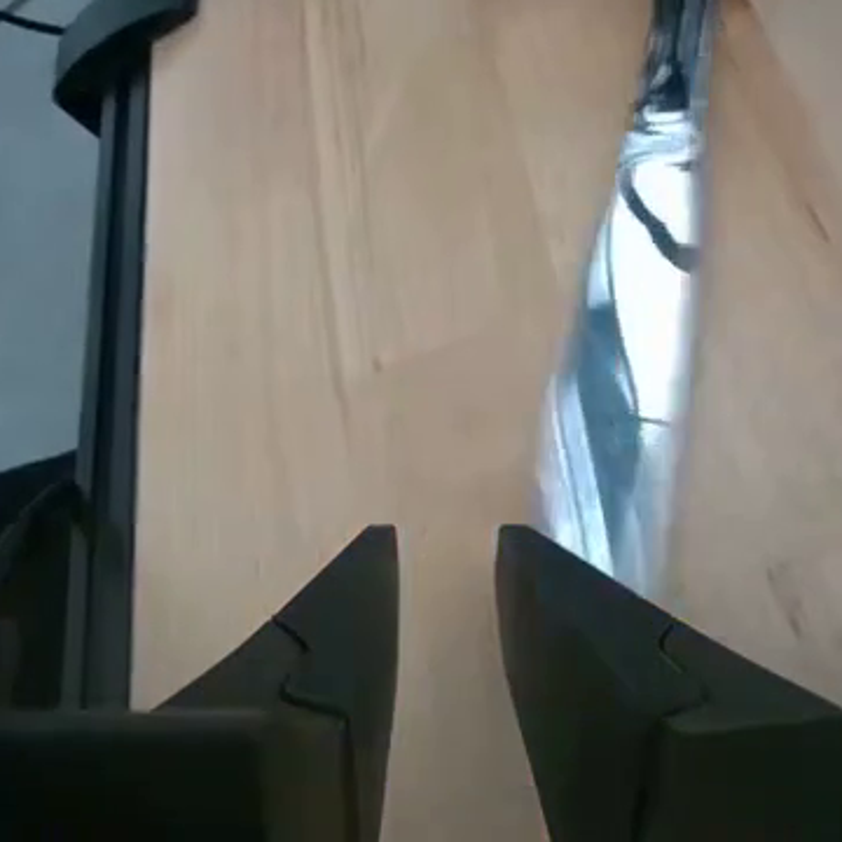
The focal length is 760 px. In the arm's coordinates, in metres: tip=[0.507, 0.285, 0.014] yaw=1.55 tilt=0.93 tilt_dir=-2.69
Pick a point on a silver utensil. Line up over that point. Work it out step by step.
Silver utensil: pixel (625, 352)
Going straight down, the gripper lands at: (504, 577)
Gap right in the picture ≈ 0.024 m
Gap up in the picture ≈ 0.034 m
Picture right, in the arm's axes = (cos(yaw), sin(yaw)) = (cos(1.55), sin(1.55)) = (0.021, 1.000)
Picture up, in the arm's axes = (-sin(yaw), cos(yaw)) = (-1.000, 0.021)
Move = gap right * picture right + gap up * picture up = 0.024 * (0.021, 1.000) + 0.034 * (-1.000, 0.021) = (-0.033, 0.025) m
New position = tip + move = (0.507, 0.285) + (-0.033, 0.025) = (0.474, 0.310) m
Distance to move = sqrt((-0.033)^2 + 0.025^2) = 0.041 m
Lined up to begin with (within 0.02 m)? 0.041 >= 0.02, so no
